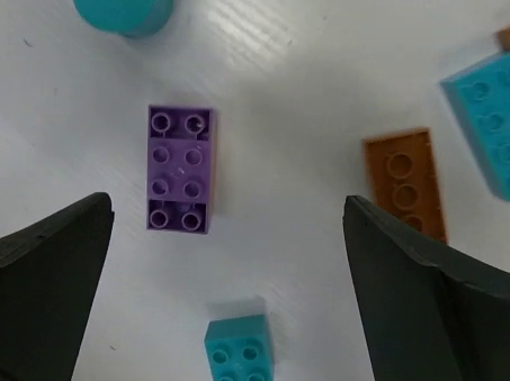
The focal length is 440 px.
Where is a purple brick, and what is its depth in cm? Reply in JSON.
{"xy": [179, 130], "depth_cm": 21.5}
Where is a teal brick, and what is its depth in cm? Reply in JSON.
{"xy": [239, 350], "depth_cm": 22.8}
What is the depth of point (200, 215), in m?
0.219
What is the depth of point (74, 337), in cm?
12.0
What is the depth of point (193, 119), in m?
0.213
